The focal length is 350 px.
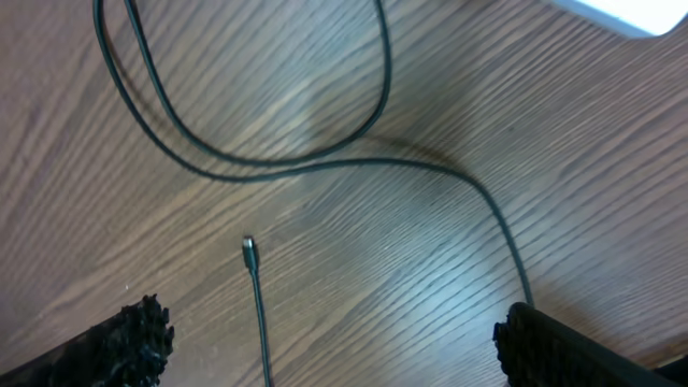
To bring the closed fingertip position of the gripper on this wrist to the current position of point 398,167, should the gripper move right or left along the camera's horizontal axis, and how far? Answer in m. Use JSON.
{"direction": "right", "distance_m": 0.043}

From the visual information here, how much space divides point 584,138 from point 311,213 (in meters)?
0.206

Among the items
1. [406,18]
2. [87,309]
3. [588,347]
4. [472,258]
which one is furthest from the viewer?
[87,309]

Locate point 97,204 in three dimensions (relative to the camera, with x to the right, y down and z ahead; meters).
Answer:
(-0.209, 0.011, 0.297)

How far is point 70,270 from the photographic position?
0.322m

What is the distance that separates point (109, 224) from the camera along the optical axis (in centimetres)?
30.2

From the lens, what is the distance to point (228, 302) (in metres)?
0.316

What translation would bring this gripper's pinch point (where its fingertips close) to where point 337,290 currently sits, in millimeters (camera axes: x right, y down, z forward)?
(-3, 50, 206)

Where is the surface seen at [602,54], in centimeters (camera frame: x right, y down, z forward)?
(17.1, -9.0, 22.5)

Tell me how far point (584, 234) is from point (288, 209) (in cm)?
22.9

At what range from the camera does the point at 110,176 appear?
28.7 cm

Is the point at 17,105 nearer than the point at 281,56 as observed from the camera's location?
No

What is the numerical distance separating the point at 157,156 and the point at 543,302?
336mm

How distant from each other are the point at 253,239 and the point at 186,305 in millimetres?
100

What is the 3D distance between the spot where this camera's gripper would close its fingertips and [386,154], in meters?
0.179

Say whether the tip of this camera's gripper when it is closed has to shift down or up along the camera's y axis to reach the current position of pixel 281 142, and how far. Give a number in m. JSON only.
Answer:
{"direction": "up", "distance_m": 0.072}

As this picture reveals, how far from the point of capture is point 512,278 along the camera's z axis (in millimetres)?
281

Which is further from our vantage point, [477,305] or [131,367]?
[477,305]

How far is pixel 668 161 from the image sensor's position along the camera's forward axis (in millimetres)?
242

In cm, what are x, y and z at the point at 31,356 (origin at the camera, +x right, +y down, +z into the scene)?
(-32.2, 17.1, 36.1)

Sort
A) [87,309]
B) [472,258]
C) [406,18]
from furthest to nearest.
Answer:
[87,309] > [472,258] > [406,18]

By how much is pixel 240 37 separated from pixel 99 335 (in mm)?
221

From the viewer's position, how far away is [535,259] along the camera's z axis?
10.79 inches

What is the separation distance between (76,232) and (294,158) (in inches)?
8.38

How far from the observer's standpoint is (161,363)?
9.1 cm

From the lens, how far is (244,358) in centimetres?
33.5

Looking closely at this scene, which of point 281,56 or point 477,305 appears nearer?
point 281,56
